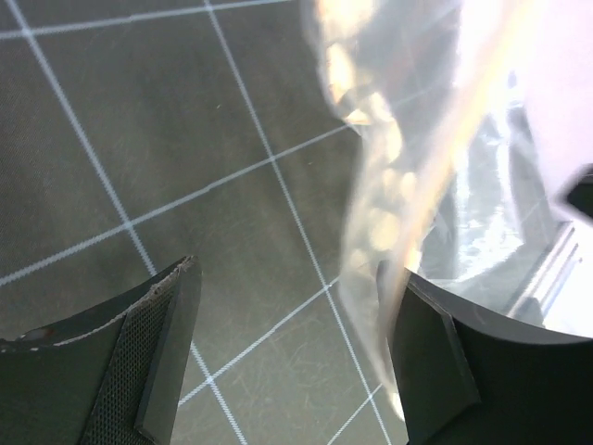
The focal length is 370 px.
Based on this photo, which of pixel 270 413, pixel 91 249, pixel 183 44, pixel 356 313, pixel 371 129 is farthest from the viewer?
pixel 371 129

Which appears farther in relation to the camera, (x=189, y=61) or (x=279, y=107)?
(x=279, y=107)

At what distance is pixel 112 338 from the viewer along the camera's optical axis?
0.08 meters

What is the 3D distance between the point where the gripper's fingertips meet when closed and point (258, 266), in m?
0.11

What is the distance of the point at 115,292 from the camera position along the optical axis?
0.20 meters

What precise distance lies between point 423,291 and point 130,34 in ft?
0.71

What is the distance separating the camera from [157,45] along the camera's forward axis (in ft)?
0.72

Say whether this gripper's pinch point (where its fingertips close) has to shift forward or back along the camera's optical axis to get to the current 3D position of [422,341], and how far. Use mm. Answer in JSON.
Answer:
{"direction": "back", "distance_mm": 49}

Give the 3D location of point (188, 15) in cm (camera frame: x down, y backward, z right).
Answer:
(-13.5, -23.3, -7.0)

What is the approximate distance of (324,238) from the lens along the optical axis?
0.29 m

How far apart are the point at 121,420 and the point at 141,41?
0.690 ft

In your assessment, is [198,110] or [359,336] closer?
[198,110]

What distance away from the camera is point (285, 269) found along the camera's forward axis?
0.872 ft

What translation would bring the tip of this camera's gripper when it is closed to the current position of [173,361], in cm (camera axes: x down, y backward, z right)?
(2.6, 3.3, -3.6)

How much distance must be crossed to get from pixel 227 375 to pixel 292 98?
0.20 meters

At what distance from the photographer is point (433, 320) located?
0.09 metres

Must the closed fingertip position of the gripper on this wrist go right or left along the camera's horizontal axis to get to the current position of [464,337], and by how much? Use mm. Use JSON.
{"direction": "right", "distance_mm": 39}

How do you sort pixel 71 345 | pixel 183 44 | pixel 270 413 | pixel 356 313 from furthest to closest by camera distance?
1. pixel 356 313
2. pixel 270 413
3. pixel 183 44
4. pixel 71 345

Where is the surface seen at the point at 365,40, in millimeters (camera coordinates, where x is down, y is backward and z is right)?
(-168, -330, 62)

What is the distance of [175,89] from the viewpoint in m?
0.23

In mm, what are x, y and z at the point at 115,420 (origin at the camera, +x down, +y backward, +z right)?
(42, -78, -39)

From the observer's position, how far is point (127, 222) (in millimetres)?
204

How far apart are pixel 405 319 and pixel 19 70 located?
212 mm

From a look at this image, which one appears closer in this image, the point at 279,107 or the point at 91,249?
the point at 91,249

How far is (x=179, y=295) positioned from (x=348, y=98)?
0.818 ft

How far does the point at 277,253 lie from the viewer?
26.2 cm

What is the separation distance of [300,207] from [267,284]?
0.06m
